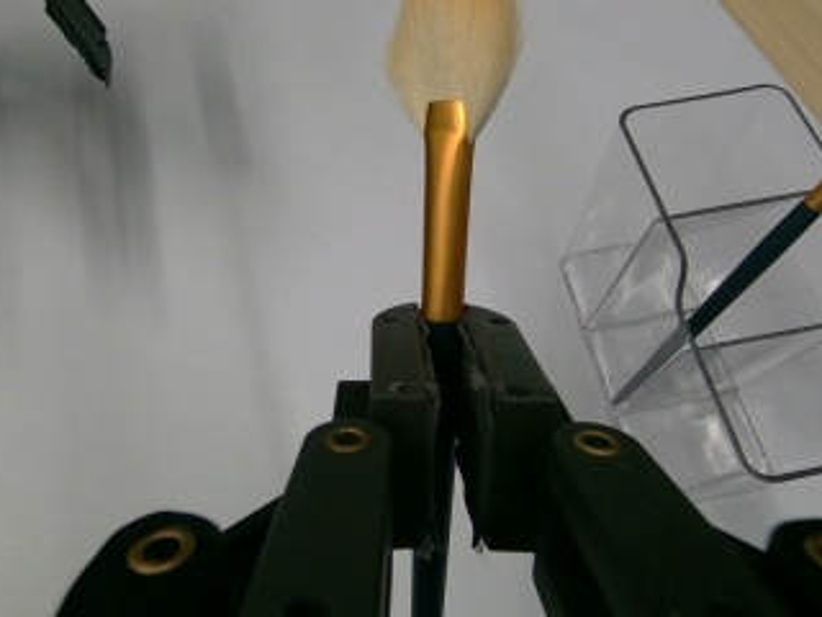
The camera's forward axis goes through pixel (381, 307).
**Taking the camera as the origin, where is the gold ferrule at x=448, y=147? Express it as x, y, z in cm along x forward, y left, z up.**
(8.9, -1.1, 2.6)

